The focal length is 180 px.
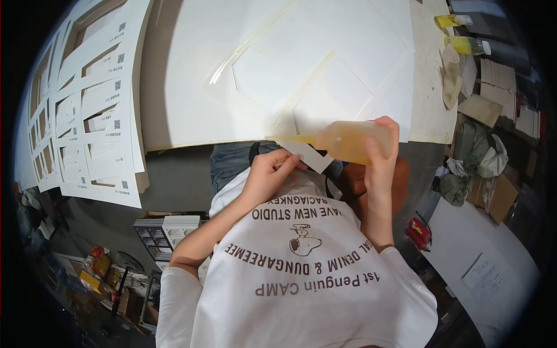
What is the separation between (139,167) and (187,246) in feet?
0.608

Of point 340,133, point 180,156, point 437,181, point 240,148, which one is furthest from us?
point 437,181

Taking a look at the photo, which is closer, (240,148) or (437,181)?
(240,148)

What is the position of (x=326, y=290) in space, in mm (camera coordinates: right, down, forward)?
(48, 137, 172)

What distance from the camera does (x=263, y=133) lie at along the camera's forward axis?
10.90 inches

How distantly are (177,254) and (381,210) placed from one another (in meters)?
0.401

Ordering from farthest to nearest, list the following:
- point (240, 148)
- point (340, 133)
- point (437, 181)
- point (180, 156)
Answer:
point (437, 181), point (180, 156), point (240, 148), point (340, 133)

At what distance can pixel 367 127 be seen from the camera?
226 mm

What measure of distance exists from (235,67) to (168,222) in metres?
1.114

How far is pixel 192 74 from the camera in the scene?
21.3cm

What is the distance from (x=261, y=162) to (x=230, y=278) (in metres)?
0.177

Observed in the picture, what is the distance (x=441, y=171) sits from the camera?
1.548 meters

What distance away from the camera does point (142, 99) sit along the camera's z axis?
0.209 meters

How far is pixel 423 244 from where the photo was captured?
1667 mm

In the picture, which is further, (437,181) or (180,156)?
(437,181)

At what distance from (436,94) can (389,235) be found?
389mm

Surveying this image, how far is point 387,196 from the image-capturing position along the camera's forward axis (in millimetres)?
268

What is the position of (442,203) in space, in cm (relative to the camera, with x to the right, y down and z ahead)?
(189.7, 35.6, 151.1)

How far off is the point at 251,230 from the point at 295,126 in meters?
0.174

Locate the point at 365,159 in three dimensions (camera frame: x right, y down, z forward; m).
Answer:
(0.126, -0.023, 0.263)

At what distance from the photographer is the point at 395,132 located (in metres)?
0.228

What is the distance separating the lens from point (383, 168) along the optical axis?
235 mm
